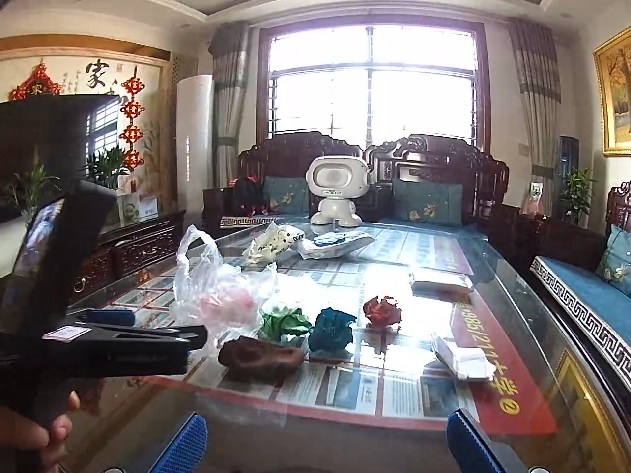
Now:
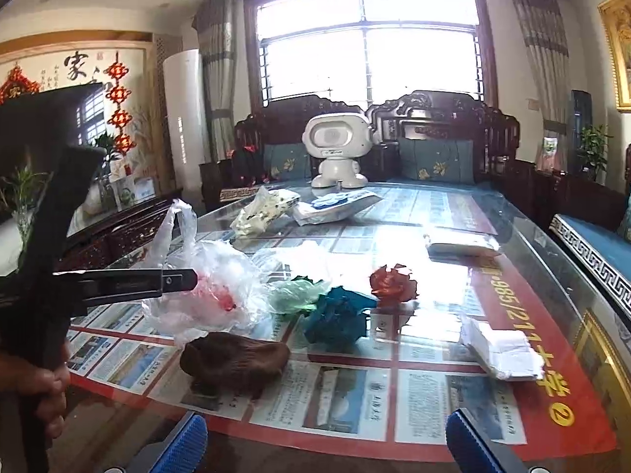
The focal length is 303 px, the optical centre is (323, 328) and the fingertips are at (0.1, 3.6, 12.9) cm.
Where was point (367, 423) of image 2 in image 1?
[362, 403]
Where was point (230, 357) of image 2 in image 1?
[258, 355]
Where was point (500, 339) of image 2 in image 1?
[462, 353]
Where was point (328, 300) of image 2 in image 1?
[324, 317]
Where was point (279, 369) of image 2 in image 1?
[298, 365]
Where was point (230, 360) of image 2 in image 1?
[258, 357]
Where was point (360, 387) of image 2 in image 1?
[356, 381]
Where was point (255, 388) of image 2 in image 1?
[279, 378]
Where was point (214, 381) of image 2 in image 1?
[245, 371]
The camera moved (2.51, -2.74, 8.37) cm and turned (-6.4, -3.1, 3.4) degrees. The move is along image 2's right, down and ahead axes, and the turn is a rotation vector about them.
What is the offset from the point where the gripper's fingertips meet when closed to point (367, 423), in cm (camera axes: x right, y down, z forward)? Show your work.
Same point in image 1: (362, 403)
Lens distortion: small
With the camera's turn undone = (362, 403) rotated by (6.4, 3.1, -3.4) degrees = (381, 366)
Disparity in y = 366 - 423 = -57 px
Pixels from centre = 366 - 328 = 38 px
Depth = (focal length · move down - pixels from centre · move ahead) / disparity = (303 · (-2.74) - 38 · 8.37) / (-57) = (-830.22 - 318.06) / (-57) = -1148.28 / (-57) = 20.1 cm
Right of the camera ≈ 3.1 cm
Down from the camera ≈ 6.6 cm
From the fingertips = (right, down, depth) - fingertips = (3.1, 6.6, 20.1) - (0.1, 3.6, 12.9) = (3.0, 3.0, 7.2) cm
If I closed now, would that point be between the fingertips? no
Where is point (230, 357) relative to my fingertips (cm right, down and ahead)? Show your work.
Same point in image 1: (258, 355)
Lens distortion: small
With the camera's turn undone = (258, 355) rotated by (6.4, 3.1, -3.4) degrees = (276, 324)
Disparity in x = 276 - 230 = 46 px
Pixels from centre = 276 - 323 = -47 px
Depth = (focal length · move right - pixels from centre · move ahead) / disparity = (303 · 2.51 - (-47) · 8.37) / 46 = (760.53 - (-393.39)) / 46 = 1153.92 / 46 = 25.1 cm
Right of the camera ≈ -8.0 cm
Down from the camera ≈ 2.6 cm
From the fingertips = (right, down, depth) - fingertips = (-8.0, 2.6, 25.1) - (0.1, 3.6, 12.9) = (-8.1, -1.0, 12.2) cm
If I closed now, would that point be between the fingertips? no
